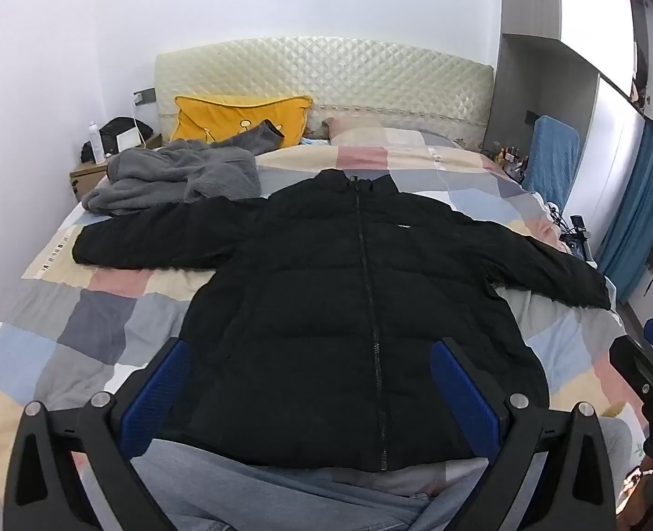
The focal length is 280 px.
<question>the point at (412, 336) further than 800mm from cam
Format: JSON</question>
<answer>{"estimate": false}</answer>
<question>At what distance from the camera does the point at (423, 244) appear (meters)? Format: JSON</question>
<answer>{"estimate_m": 0.548}</answer>
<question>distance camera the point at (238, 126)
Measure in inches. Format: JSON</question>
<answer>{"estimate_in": 42.1}</answer>
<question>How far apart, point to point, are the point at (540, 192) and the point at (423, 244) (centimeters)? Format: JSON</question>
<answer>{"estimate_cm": 97.4}</answer>
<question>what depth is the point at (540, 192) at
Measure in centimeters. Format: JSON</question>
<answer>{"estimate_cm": 101.1}</answer>
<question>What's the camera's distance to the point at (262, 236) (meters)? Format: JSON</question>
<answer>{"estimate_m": 0.560}</answer>
